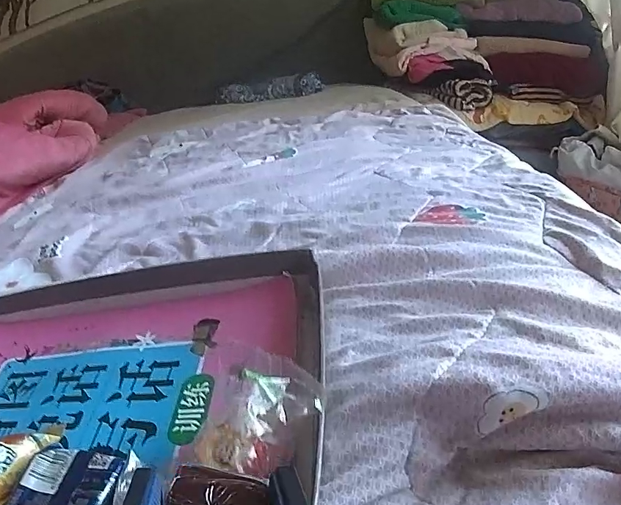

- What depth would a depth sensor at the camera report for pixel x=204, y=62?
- roughly 187.4 cm
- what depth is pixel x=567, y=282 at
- roughly 28.1 cm
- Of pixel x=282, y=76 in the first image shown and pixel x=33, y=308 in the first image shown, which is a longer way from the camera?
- pixel x=282, y=76 in the first image shown
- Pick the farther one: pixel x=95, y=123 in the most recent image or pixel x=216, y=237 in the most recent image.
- pixel x=95, y=123 in the most recent image
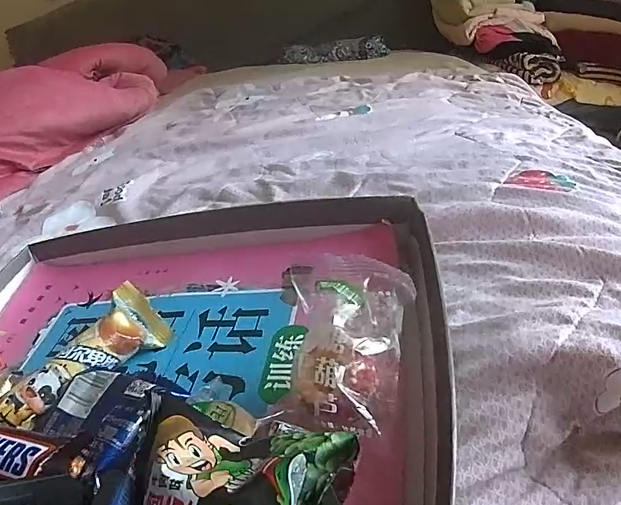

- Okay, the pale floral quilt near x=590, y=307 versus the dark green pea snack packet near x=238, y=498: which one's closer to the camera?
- the dark green pea snack packet
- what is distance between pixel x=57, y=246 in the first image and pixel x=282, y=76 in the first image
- roughly 164.5 cm
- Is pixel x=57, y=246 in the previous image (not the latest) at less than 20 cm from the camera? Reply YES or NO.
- NO
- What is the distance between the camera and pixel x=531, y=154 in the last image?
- roughly 44.7 cm
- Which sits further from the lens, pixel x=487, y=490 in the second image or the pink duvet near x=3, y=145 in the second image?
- the pink duvet near x=3, y=145 in the second image
